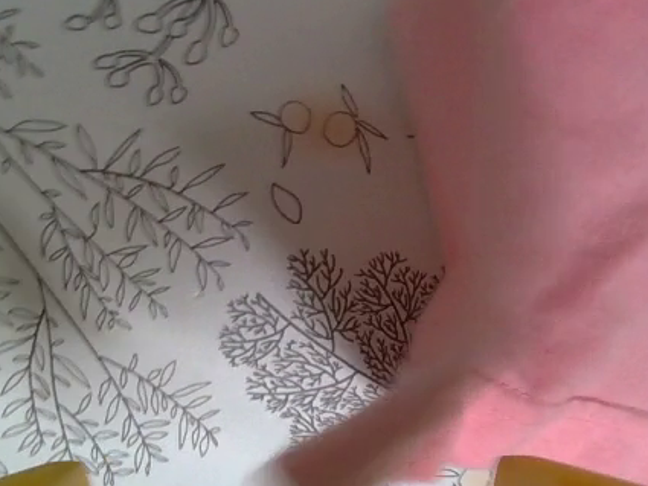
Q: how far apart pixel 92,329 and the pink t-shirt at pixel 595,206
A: 11.0 cm
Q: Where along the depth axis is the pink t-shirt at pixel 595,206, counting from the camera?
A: 13.3 cm
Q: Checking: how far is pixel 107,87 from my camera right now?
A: 10.4 cm
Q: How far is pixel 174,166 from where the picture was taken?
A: 11.0 cm
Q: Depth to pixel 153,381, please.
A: 12.3 cm
